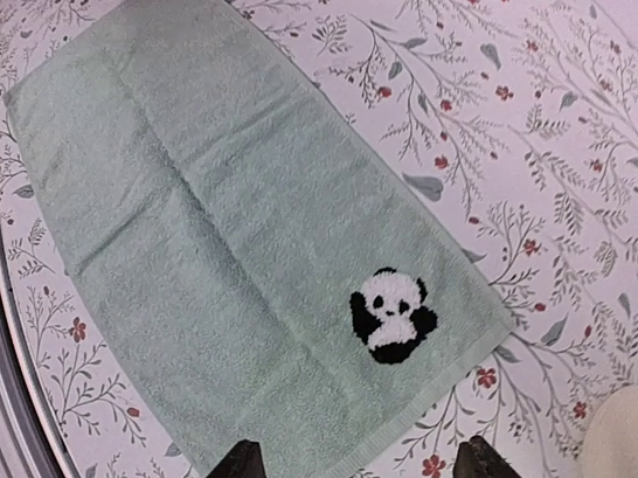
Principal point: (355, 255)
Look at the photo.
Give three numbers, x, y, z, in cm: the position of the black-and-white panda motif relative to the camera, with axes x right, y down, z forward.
[2.7, 4.7, 27.2]
